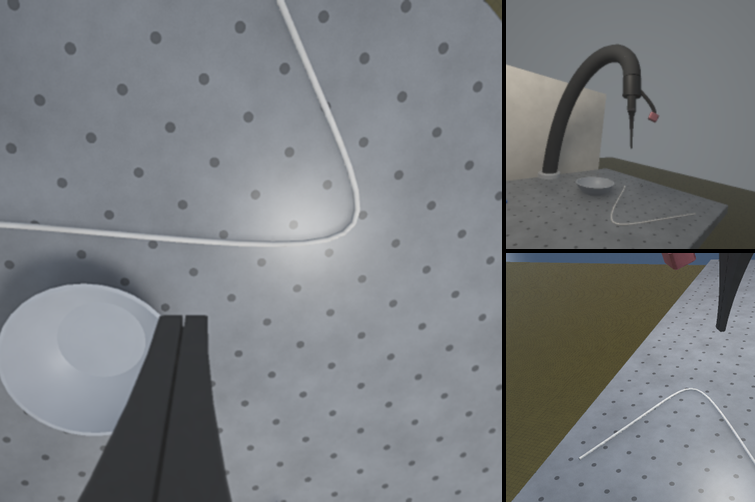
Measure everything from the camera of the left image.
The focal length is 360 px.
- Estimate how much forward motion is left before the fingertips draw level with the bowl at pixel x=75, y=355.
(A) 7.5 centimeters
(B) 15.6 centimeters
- (B) 15.6 centimeters
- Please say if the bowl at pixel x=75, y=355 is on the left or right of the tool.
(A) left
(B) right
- (A) left
